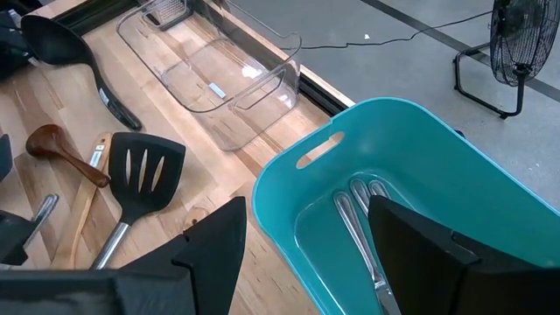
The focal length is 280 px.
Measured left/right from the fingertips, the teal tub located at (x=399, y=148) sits 11.7 cm right.
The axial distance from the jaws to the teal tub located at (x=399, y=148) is 20.3 cm.
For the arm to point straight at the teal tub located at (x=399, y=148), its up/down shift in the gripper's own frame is 4.4 cm down.
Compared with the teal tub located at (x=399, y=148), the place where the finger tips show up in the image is lower.
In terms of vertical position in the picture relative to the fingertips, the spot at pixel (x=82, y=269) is further down.
